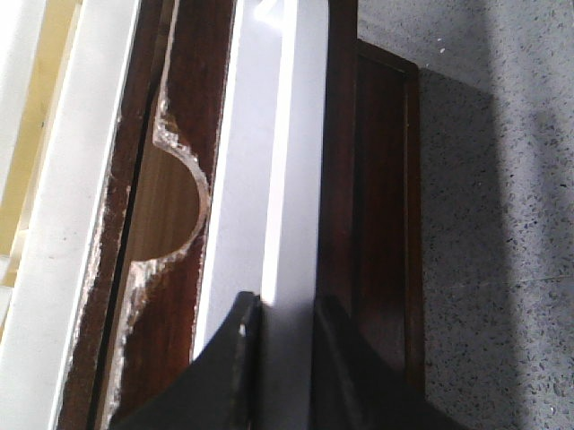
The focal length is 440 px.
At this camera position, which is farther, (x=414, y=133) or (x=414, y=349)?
(x=414, y=133)

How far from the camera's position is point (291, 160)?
0.11 meters

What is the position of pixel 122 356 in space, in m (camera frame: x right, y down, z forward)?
(-0.048, 0.046, 0.129)

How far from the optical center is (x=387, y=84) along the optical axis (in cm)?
33.4

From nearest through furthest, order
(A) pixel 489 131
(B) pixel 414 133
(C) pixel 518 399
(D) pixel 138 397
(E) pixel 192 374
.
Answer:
(E) pixel 192 374 < (D) pixel 138 397 < (C) pixel 518 399 < (A) pixel 489 131 < (B) pixel 414 133

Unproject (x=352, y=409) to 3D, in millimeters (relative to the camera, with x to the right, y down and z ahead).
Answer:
(10, 31, 65)

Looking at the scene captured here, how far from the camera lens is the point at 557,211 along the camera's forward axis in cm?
23.0

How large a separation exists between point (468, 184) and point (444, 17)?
140 mm

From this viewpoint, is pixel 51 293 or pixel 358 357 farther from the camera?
pixel 51 293

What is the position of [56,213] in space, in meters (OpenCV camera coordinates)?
(-0.115, 0.008, 0.222)

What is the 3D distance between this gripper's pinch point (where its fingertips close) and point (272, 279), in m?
0.02

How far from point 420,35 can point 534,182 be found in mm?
173

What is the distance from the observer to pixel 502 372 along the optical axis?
240 mm

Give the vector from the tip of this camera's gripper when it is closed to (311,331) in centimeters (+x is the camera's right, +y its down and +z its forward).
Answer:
(0.6, -0.3, -1.7)

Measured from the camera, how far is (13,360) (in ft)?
0.67

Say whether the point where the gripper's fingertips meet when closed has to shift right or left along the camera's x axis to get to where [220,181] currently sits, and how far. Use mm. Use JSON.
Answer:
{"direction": "left", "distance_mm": 20}

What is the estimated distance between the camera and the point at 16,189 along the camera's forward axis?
22.0 cm

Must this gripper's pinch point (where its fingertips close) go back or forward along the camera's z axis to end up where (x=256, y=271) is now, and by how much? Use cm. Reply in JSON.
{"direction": "forward", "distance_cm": 1.9}

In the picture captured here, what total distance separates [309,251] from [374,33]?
1.207 ft

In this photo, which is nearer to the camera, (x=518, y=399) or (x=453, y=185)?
(x=518, y=399)

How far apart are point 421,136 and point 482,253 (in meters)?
0.11

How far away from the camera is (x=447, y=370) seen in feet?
0.89

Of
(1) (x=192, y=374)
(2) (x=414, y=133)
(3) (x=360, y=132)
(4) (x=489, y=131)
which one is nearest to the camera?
(1) (x=192, y=374)

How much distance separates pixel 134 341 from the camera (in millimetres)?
130

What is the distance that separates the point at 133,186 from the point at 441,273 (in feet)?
0.65

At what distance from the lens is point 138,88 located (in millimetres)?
245
